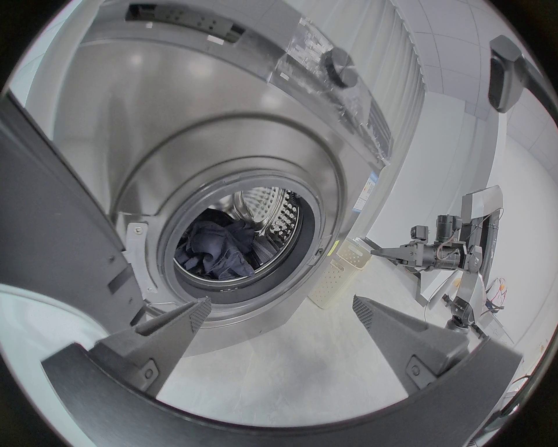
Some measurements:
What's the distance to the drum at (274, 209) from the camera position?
around 0.630 m
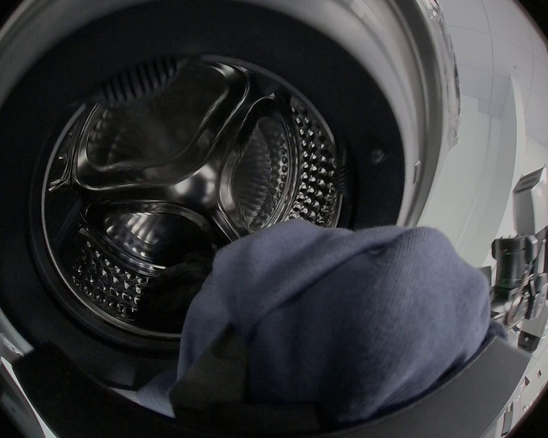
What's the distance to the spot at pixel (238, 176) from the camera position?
around 0.333 m
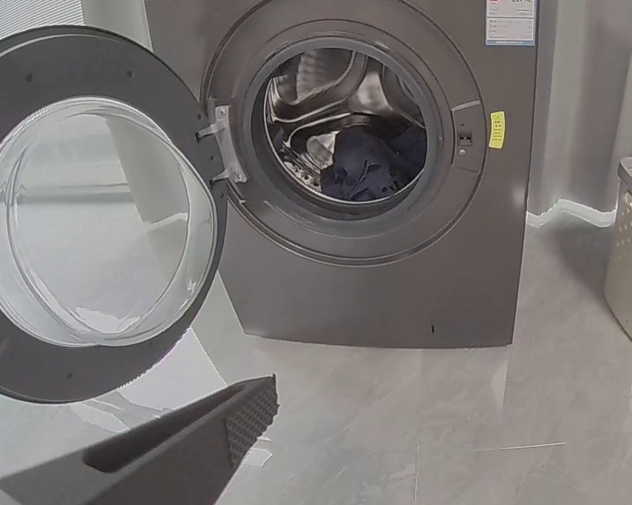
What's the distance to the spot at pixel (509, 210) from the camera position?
around 0.538 m
